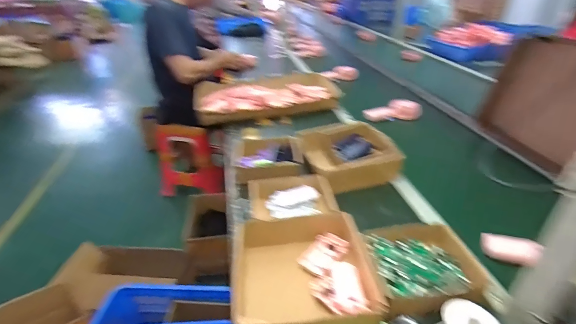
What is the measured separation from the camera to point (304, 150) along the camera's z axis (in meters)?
0.807

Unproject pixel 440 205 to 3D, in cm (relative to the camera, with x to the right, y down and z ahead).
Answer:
(58.2, 16.7, 119.9)

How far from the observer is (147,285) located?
0.985 m

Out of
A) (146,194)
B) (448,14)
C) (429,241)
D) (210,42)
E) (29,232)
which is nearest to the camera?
(429,241)

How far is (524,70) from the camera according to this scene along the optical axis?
832 millimetres

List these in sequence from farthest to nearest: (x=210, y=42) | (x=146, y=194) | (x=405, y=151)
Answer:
(x=210, y=42) → (x=146, y=194) → (x=405, y=151)

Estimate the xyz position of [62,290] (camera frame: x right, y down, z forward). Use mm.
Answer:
(-712, 406, 989)

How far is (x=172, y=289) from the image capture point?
3.297 ft

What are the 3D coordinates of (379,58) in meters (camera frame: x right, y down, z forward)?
(0.618, -0.696, 2.112)

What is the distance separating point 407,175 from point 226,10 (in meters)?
1.640

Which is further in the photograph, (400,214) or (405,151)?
(405,151)

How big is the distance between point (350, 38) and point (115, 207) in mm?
2064

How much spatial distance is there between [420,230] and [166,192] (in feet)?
5.723

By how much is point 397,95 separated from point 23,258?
6.165 feet

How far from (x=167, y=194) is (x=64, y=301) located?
1001 mm

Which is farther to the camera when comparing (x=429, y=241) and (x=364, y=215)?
(x=364, y=215)

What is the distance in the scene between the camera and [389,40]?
2130 mm

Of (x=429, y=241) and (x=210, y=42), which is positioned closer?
(x=429, y=241)

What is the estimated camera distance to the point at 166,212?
2.042m

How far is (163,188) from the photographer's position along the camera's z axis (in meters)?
1.978

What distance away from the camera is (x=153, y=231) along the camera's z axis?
200.3 centimetres

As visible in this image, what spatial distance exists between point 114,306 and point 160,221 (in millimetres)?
1168

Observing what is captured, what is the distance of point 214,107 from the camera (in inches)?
42.75
